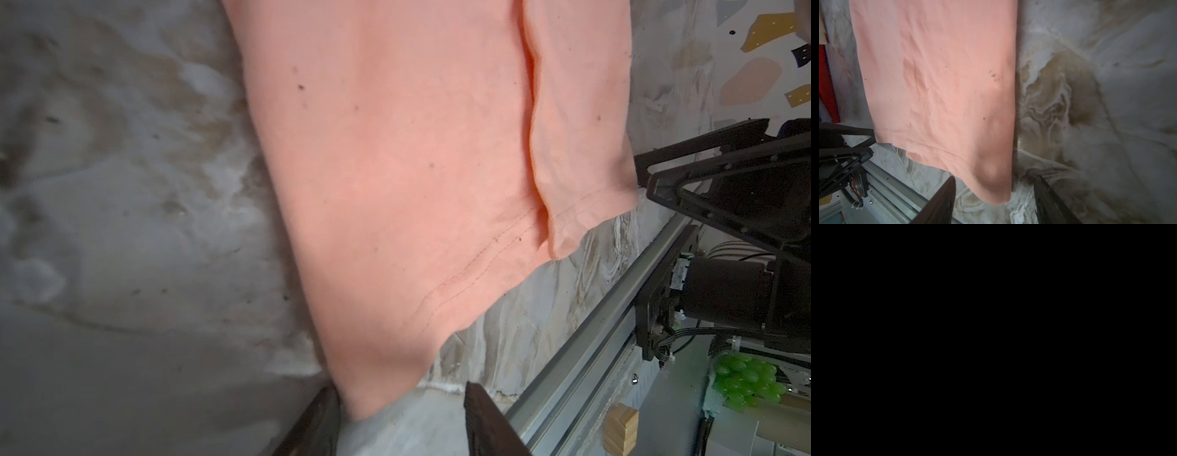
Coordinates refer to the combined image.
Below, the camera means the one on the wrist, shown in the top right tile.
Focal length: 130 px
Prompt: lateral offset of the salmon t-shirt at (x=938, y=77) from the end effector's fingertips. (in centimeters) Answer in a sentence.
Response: The off-center distance of the salmon t-shirt at (x=938, y=77) from the gripper centerline is 5.1 centimeters left.

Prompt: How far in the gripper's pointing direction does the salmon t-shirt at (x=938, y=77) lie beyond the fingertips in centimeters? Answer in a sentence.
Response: The forward distance from the fingertips along the approach axis to the salmon t-shirt at (x=938, y=77) is 5.8 centimeters.

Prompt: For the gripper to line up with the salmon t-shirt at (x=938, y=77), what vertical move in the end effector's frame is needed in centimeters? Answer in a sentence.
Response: The TCP, moving up or down in the tool frame to center on the salmon t-shirt at (x=938, y=77), needs to go 6.0 centimeters up.

